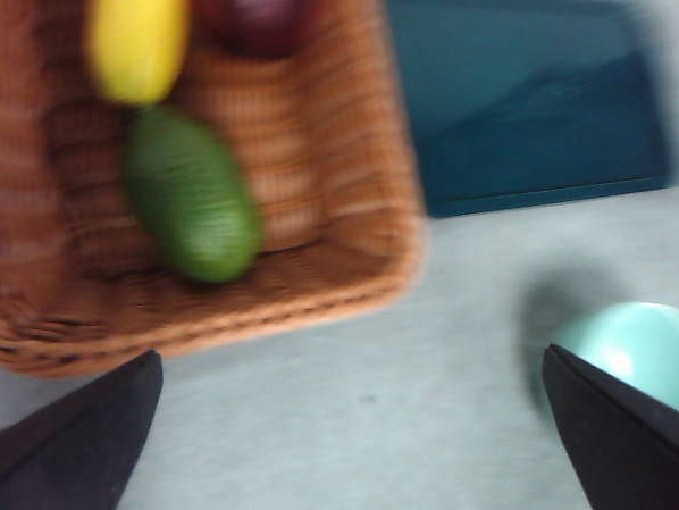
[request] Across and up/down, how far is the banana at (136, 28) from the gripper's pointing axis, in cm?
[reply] Left 10.3 centimetres, then up 7.8 centimetres.
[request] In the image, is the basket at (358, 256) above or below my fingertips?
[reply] Above.
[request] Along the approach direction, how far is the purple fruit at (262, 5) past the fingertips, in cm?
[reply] Approximately 16.1 centimetres.
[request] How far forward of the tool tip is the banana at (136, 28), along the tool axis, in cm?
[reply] Approximately 15.5 centimetres.
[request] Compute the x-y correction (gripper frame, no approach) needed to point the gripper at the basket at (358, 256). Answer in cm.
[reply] Right 0.1 centimetres, then down 3.6 centimetres.
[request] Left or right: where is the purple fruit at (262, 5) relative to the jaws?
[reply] Left.
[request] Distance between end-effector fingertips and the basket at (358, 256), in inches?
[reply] Approximately 6.2 inches.
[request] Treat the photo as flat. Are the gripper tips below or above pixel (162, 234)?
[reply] Below.
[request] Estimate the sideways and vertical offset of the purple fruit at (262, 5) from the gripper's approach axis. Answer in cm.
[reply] Left 4.4 centimetres, then up 8.8 centimetres.
